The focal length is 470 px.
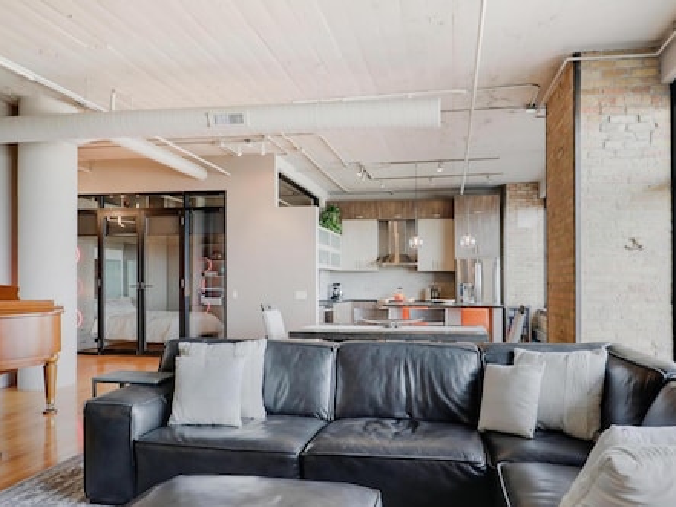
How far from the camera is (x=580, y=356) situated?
7.68ft

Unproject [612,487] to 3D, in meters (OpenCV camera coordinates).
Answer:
(0.71, 0.61, 1.12)

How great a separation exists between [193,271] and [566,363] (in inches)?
242

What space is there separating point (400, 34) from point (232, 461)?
126 inches

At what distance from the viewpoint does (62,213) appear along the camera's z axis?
5.32m

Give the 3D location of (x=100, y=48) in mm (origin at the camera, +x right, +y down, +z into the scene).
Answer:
(-1898, -1650, 4050)

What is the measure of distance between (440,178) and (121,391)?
672cm

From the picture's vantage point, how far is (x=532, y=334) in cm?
787

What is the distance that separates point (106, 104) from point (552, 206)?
15.3 feet

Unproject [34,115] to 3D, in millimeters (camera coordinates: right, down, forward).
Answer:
(-2952, -1340, 4942)

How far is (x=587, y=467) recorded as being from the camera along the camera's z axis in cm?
126

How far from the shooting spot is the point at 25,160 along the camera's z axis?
5239 millimetres

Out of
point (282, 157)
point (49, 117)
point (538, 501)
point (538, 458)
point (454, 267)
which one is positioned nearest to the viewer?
point (538, 501)

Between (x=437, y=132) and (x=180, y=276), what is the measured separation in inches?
175

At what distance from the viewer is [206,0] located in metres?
3.32

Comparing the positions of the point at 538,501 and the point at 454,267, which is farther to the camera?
the point at 454,267

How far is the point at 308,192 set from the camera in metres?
8.85

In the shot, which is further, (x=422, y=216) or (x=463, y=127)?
(x=422, y=216)

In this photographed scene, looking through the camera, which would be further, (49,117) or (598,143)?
(49,117)

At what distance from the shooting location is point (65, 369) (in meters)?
5.34

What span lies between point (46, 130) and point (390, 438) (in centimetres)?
429

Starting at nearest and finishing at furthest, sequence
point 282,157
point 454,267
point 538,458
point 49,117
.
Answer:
point 538,458, point 49,117, point 282,157, point 454,267

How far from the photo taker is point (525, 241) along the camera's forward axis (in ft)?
27.3
